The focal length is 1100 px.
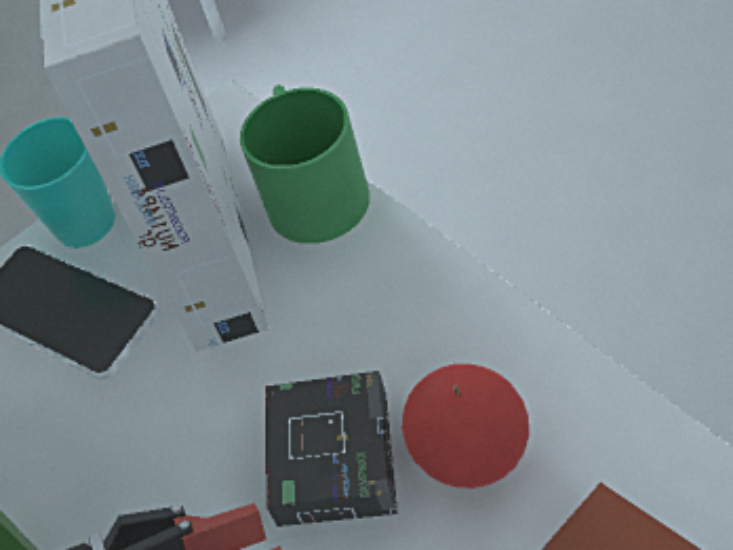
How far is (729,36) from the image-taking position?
213.8 centimetres

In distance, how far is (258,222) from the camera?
2.805 ft

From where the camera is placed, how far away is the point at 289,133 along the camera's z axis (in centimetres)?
84.3

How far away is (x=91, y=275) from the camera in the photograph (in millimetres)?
842

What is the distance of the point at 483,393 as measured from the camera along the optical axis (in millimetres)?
654

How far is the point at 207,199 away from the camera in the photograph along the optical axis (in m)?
0.675

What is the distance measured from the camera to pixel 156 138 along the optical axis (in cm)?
62.7

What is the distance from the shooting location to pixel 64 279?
0.845 meters

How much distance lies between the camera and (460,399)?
0.651 meters
